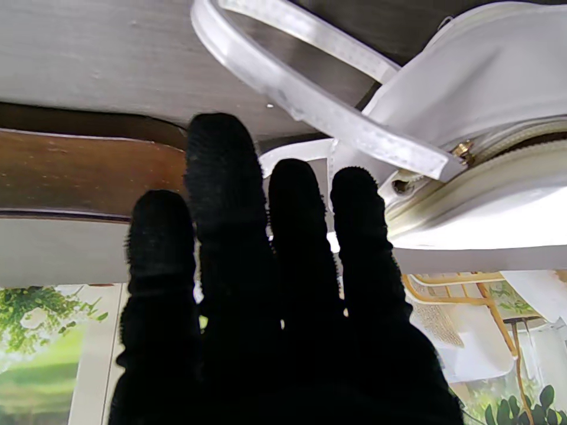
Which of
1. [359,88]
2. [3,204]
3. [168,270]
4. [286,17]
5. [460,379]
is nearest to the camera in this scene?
[168,270]

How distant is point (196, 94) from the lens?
16.8 centimetres

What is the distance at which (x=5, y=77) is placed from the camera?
15.2 centimetres

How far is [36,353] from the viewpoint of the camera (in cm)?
50.5

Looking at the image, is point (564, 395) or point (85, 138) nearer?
point (85, 138)

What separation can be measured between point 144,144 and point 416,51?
5.79 inches

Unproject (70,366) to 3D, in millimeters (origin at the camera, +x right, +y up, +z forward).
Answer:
(-319, -232, 505)

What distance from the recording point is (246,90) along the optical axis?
0.17m

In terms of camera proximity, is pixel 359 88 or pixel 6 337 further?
pixel 6 337

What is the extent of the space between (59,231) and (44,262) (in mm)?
116

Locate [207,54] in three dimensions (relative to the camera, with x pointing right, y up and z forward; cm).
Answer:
(-3.4, 7.1, 14.7)

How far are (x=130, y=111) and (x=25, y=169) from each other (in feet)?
0.27

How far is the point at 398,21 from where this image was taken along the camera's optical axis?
13.4 cm

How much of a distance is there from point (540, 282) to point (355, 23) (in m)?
0.80

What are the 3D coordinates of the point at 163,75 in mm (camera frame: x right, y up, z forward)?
(-57, 65, 156)

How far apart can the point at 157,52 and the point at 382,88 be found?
0.11m

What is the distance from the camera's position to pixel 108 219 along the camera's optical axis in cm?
26.6

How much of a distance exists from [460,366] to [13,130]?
766mm

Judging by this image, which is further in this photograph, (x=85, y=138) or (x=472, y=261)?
(x=472, y=261)

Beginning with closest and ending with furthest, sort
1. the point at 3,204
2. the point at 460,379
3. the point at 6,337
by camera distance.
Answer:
the point at 3,204, the point at 6,337, the point at 460,379

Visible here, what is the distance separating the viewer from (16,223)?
0.29m

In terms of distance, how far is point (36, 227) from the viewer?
0.30 meters

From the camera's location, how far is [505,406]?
2.090 feet
